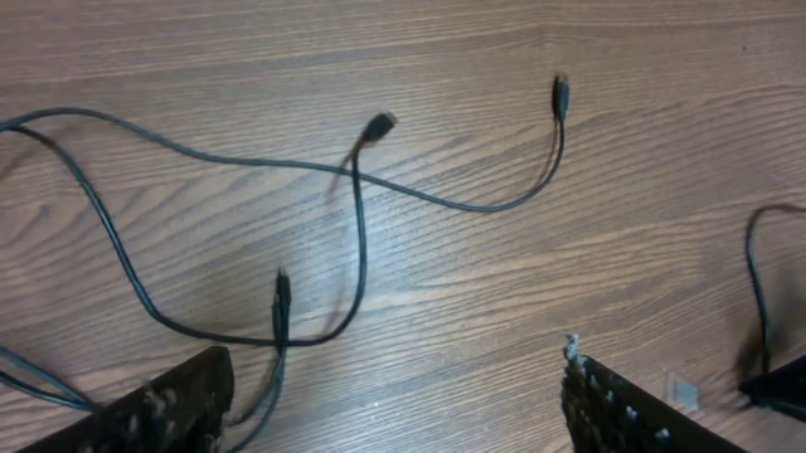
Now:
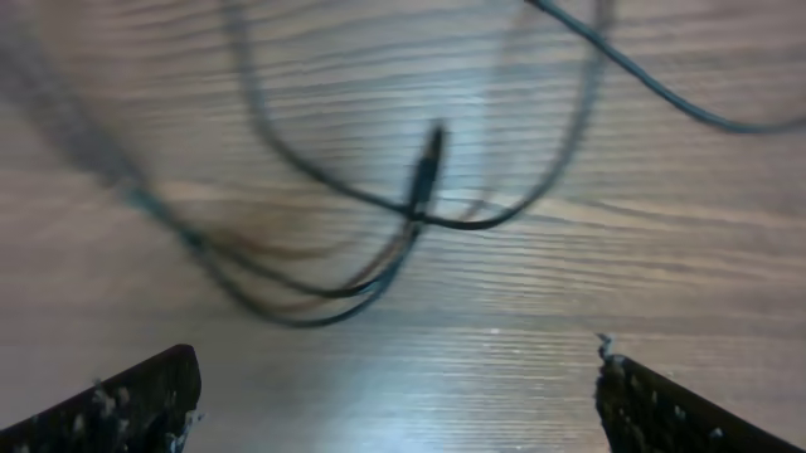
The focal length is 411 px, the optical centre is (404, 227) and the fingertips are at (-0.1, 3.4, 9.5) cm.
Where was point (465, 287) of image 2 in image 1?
[341, 379]
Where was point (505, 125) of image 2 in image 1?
[336, 254]
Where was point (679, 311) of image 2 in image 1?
[504, 343]
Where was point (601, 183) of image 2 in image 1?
[415, 272]
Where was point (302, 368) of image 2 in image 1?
out of view
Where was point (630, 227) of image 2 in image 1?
[448, 295]
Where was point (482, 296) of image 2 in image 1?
[358, 380]
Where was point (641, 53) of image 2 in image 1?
[414, 180]
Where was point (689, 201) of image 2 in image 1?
[481, 265]
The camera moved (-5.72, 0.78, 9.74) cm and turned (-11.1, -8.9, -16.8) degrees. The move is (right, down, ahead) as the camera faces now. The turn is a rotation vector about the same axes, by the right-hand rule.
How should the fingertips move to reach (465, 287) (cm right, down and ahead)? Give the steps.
In image 1: (341, 379)
Lens distortion: small
With the camera's turn undone = (341, 379) rotated by (11.1, 8.9, 16.8) degrees = (379, 279)
Disparity in x = 379 - 465 = -86 px
Pixels from centre = 379 - 404 = -25 px
Depth = (focal length * move right - pixels from centre * move ahead) / disparity = (411 * (-5.72) - (-25) * 9.74) / (-86) = (-2350.92 - (-243.5)) / (-86) = -2107.42 / (-86) = 24.5 cm
Right of the camera = (x - centre x) * depth / focal length = (465 - 404) * 24.5 / 411 = 3.6 cm
Down from the camera = (y - centre y) * depth / focal length = (287 - 227) * 24.5 / 411 = 3.6 cm
Offset = (right, down, depth) - fingertips = (3.6, 3.6, 24.5) - (-0.1, 3.4, 9.5) = (3.7, 0.2, 15.0) cm
If I closed now, would that point be between the fingertips? no
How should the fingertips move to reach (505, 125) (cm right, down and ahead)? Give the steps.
In image 1: (336, 254)
Lens distortion: small
With the camera's turn undone = (336, 254) rotated by (11.1, 8.9, 16.8) degrees = (406, 164)
Disparity in x = 406 - 505 = -99 px
Pixels from centre = 406 - 404 = 2 px
Depth = (focal length * move right - pixels from centre * move ahead) / disparity = (411 * (-5.72) - 2 * 9.74) / (-99) = (-2350.92 - 19.48) / (-99) = -2370.4 / (-99) = 23.9 cm
Right of the camera = (x - centre x) * depth / focal length = (505 - 404) * 23.9 / 411 = 5.9 cm
Down from the camera = (y - centre y) * depth / focal length = (125 - 227) * 23.9 / 411 = -5.9 cm
Offset = (right, down, depth) - fingertips = (5.9, -5.9, 23.9) - (-0.1, 3.4, 9.5) = (6.0, -9.3, 14.4) cm
If I closed now, would that point be between the fingertips? no
